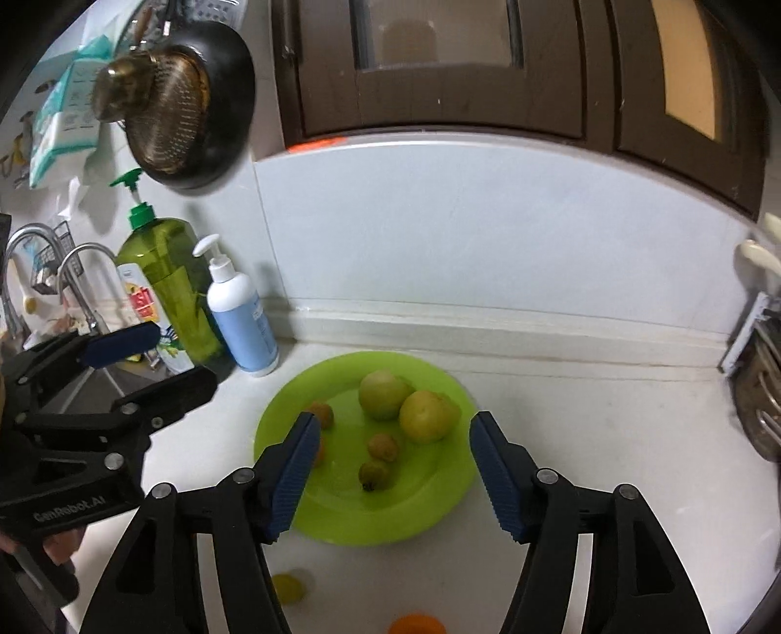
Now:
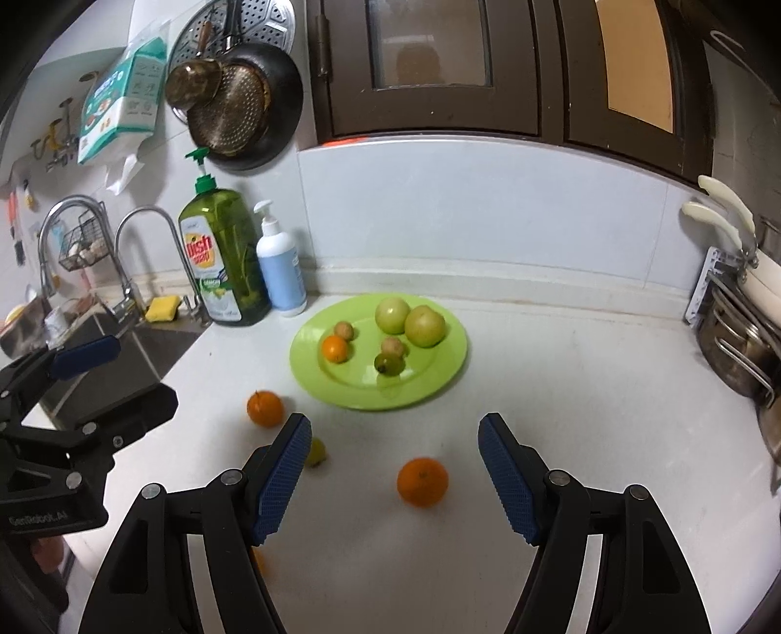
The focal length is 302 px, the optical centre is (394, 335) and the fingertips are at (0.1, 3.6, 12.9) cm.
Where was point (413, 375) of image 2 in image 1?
[411, 490]
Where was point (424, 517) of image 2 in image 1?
out of view
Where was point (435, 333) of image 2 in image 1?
[440, 432]
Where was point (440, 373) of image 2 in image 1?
[446, 486]
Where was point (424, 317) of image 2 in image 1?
[425, 413]
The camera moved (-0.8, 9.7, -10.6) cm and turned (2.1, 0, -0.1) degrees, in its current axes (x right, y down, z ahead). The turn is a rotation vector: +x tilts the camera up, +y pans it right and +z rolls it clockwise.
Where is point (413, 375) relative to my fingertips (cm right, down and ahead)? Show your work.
In image 1: (411, 490)
Lens distortion: too large to triangulate
Depth ≈ 34.3 cm
Right of the camera ≈ 2.1 cm
Down from the camera ≈ 4.7 cm
From the fingertips = (right, down, depth) − fingertips = (2.1, 4.7, 34.3) − (0.1, 3.6, 12.9) = (2.0, 1.1, 21.4) cm
Between the fingers? no
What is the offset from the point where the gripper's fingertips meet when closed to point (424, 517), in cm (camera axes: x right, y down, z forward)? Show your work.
In image 1: out of view, so can't triangulate
Depth ≈ 21.6 cm
Right of the camera ≈ 2.5 cm
Down from the camera ≈ 15.1 cm
From the fingertips = (right, down, depth) − fingertips = (2.5, 15.1, 21.6) − (0.1, 3.6, 12.9) = (2.4, 11.5, 8.7) cm
Between the fingers? no
